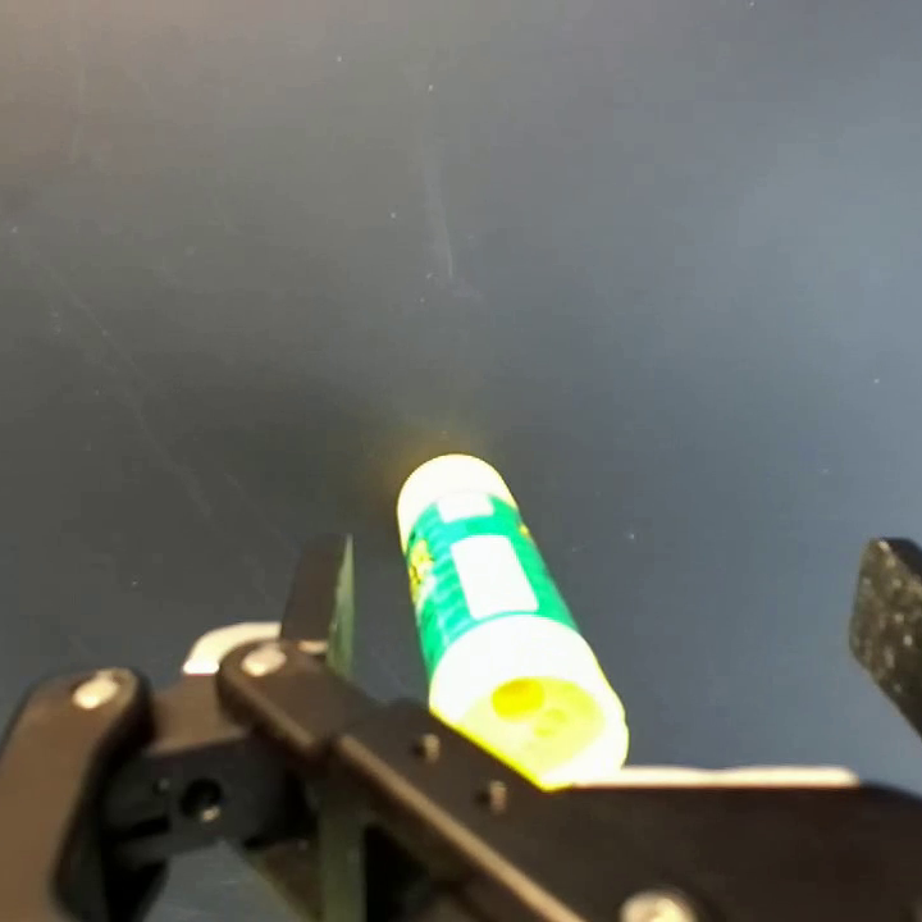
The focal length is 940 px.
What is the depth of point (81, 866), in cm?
8.5
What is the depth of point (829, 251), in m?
0.24
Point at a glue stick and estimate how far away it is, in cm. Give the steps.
Location: (523, 693)
Endpoints: (427, 666), (560, 596)
Apparent size = √((560 - 427)² + (666 - 596)²) = 150 px
True size ≈ 2.7 cm
Depth = focal length · true size / apparent size = 940 · 2.7 / 150 = 16.9 cm
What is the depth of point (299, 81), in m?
0.22
